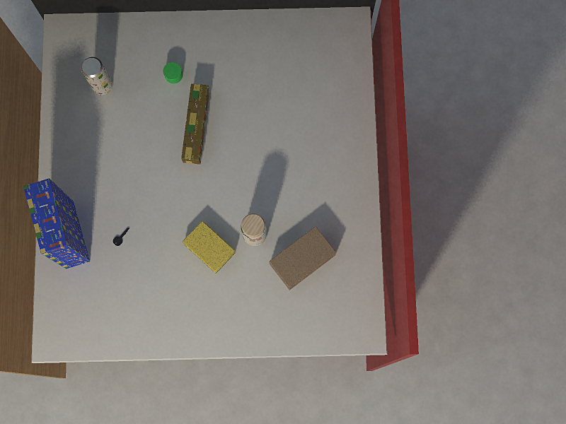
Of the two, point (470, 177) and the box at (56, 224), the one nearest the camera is the box at (56, 224).
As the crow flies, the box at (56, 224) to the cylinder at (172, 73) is 1.7 ft.
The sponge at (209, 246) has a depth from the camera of 7.1 ft.
